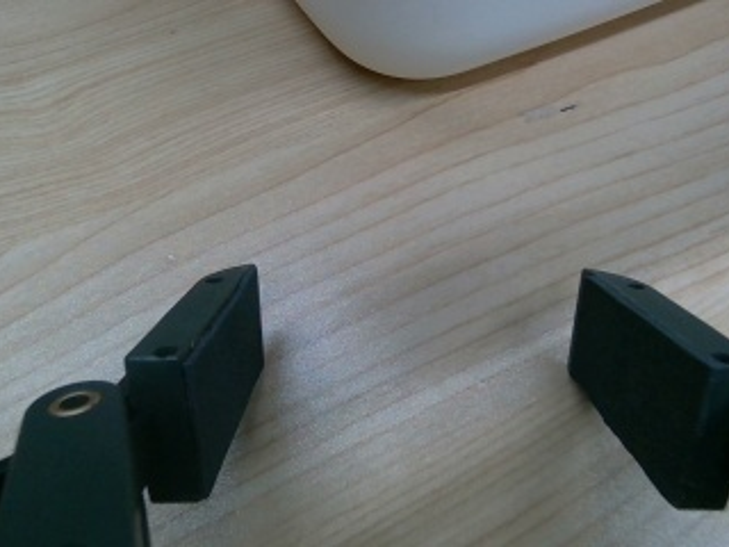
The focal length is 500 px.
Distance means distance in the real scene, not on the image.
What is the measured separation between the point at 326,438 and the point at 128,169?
0.09 metres

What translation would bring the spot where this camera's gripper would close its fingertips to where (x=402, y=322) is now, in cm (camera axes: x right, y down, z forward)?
(-0.2, 0.3, -0.1)

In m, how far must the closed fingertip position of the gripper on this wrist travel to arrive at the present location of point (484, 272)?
0.02

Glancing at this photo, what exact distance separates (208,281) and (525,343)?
0.224 feet

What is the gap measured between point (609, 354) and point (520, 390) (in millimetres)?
28

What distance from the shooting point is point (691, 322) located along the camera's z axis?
6.9 cm

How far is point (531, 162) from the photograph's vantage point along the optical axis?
0.441 ft

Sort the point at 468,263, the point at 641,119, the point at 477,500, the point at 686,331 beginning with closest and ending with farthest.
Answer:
1. the point at 686,331
2. the point at 477,500
3. the point at 468,263
4. the point at 641,119

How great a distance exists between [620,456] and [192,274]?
101 millimetres

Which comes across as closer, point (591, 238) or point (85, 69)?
point (591, 238)

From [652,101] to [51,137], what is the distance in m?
0.17

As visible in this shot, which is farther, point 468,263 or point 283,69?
point 283,69

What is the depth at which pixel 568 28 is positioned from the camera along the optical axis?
0.14 metres

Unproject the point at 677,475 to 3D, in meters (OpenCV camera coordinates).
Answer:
(0.042, 0.027, 0.065)

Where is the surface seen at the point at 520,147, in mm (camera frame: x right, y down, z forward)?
(44, -35, 137)

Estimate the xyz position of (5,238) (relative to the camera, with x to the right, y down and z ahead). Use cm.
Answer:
(-8.9, -0.9, 12.3)

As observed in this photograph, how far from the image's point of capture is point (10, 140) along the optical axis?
0.14 meters

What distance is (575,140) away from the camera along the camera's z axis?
13.8 cm

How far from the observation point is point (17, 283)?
117 millimetres

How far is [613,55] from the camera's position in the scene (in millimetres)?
156

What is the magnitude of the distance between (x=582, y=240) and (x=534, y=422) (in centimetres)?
4.8

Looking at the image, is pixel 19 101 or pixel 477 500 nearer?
pixel 477 500

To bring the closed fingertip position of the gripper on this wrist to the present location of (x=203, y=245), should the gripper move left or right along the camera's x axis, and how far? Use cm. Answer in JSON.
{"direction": "left", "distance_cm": 5.0}

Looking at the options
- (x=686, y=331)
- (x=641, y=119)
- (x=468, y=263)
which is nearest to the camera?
(x=686, y=331)

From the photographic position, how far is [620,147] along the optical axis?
137mm

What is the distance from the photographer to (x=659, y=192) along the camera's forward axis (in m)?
0.13

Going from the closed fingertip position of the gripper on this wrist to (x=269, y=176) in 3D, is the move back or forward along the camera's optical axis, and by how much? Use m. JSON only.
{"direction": "forward", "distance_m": 0.019}
